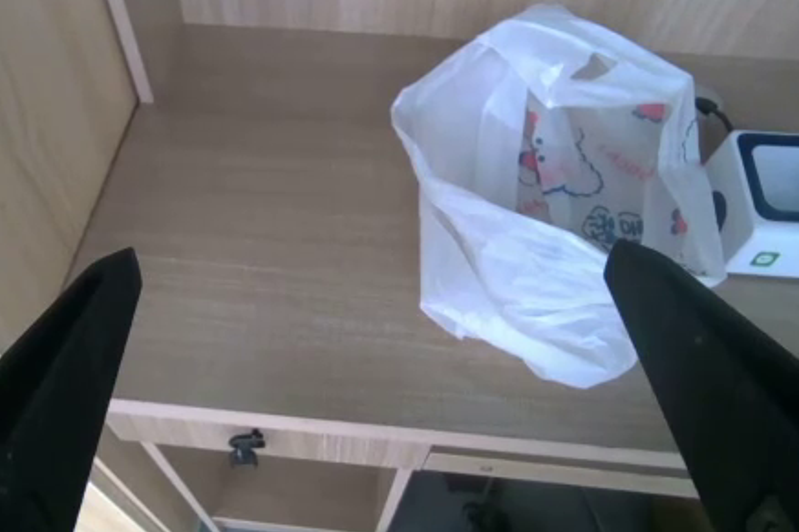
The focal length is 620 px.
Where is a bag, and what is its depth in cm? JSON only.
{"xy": [543, 125], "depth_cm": 57.8}
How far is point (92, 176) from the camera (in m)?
0.54
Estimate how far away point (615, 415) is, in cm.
43.8
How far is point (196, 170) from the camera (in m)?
0.57
